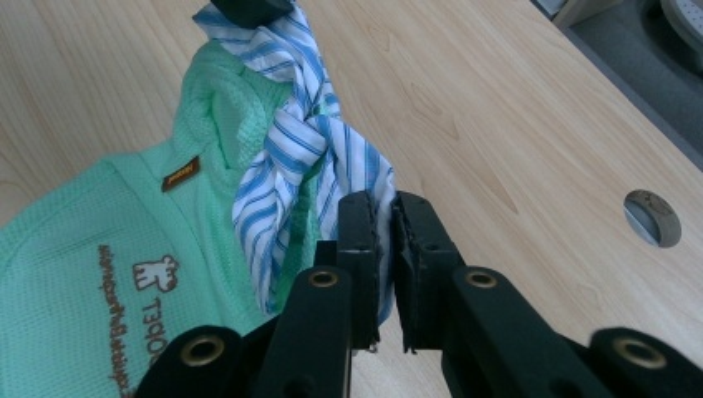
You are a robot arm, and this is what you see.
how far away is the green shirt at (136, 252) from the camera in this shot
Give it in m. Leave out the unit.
0.21
